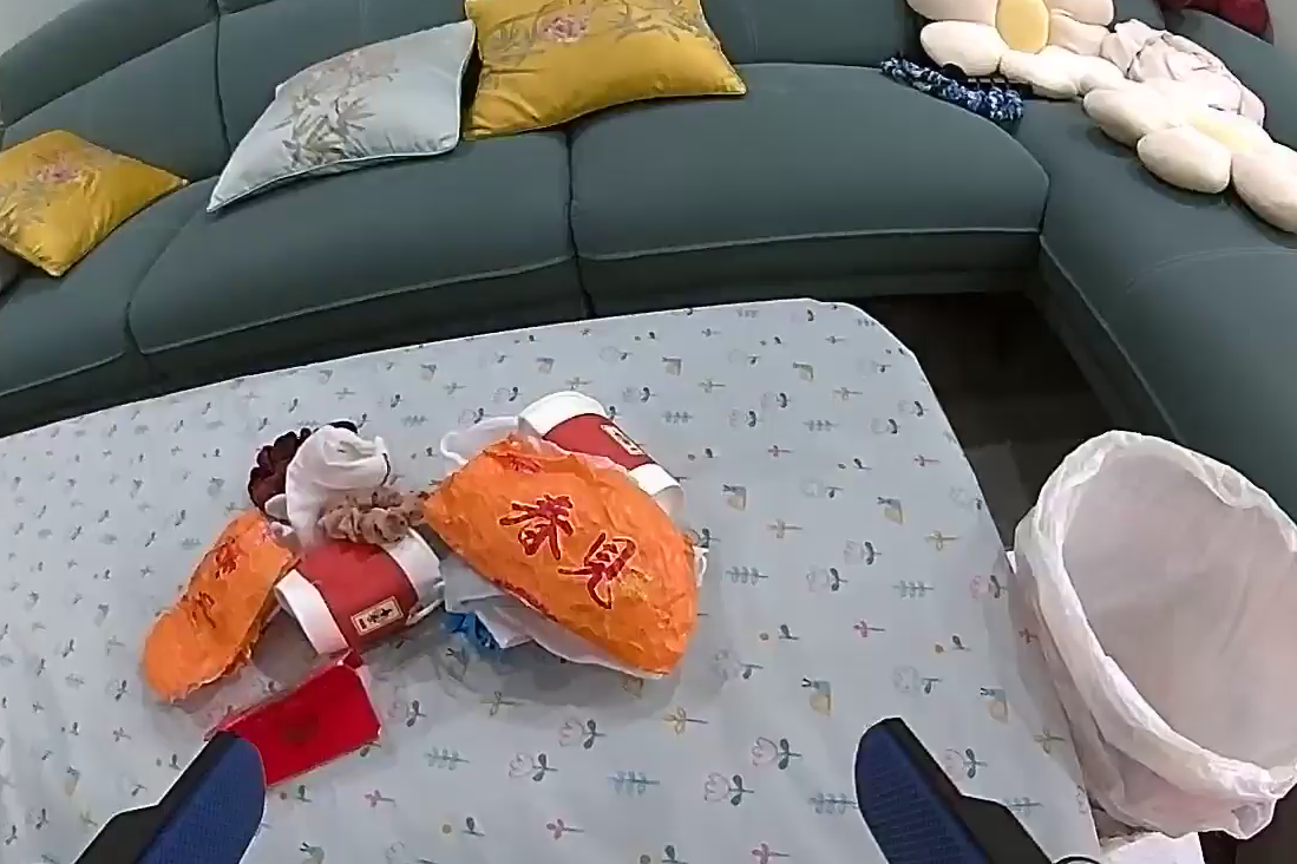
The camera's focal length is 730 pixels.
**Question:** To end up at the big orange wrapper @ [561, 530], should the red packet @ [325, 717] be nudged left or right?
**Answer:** right

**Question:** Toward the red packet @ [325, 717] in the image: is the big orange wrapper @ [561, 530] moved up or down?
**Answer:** down

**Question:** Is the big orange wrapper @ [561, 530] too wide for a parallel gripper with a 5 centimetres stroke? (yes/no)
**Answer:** Yes.

